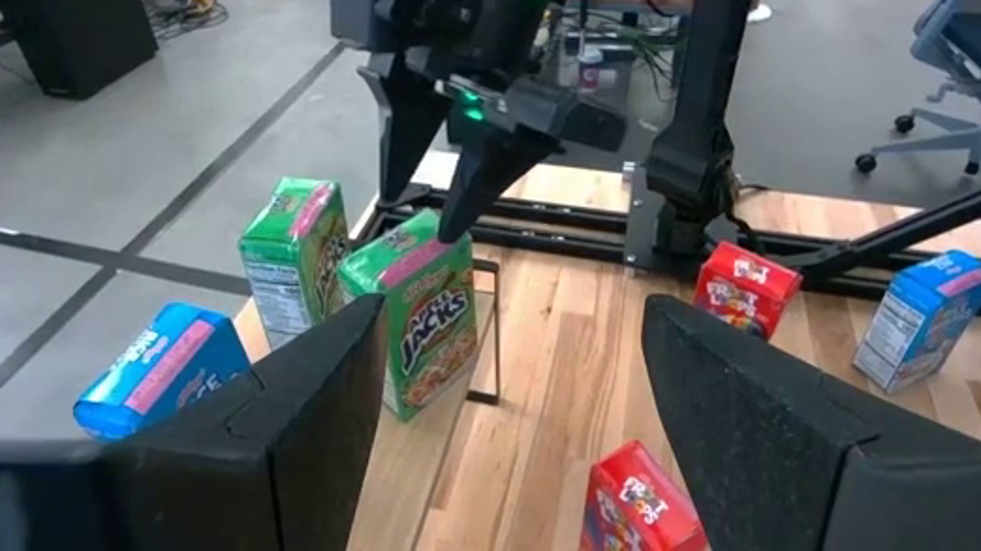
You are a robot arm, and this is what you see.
Find the distance between the blue box @ (938, 290) and the camera. I need it in m. Digits only.
0.504
Find the distance between the green box @ (412, 267) and the camera. I need it in m. Digits only.
0.345
Find the distance between the red box @ (747, 290) and the camera. I need it in m. Digits only.
0.530
Report the point-to-point distance between the red box @ (747, 290) and the green box @ (412, 267). I need it in m. Digits only.
0.334
Quick question, how long is the blue box @ (938, 290)? I need it in m. Digits only.
0.140
